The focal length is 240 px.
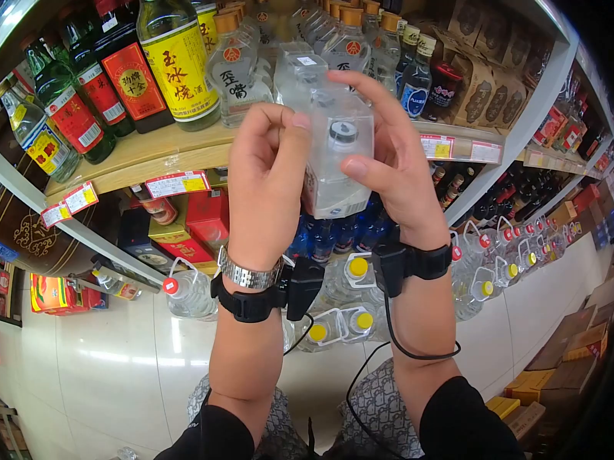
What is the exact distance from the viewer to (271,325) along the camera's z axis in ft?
0.772

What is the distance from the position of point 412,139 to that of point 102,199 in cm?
78.1

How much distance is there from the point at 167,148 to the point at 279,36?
1.005ft

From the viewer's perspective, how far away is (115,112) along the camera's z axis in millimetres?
230

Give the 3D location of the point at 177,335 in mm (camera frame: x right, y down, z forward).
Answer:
(-470, 396, 712)

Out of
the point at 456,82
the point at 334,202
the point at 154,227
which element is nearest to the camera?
the point at 334,202

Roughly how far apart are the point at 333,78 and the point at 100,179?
1.118 ft

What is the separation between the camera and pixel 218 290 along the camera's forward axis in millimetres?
204

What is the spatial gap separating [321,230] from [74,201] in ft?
1.845

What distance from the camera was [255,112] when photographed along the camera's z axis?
0.171 metres

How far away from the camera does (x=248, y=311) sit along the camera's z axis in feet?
0.645

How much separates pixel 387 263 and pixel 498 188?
676 mm

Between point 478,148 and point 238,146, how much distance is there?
37.0cm

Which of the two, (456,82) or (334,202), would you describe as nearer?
(334,202)

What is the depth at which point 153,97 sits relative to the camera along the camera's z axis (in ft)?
0.746

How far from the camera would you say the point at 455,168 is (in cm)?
70.4

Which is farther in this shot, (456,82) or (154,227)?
(154,227)

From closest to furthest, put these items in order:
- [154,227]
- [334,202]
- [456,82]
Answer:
[334,202], [456,82], [154,227]

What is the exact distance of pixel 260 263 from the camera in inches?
7.17

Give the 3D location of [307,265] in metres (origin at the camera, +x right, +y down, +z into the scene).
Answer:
(0.001, 0.033, 0.216)

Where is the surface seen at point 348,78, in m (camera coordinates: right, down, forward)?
(0.035, -0.117, 0.153)

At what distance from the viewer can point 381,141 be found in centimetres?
21.0
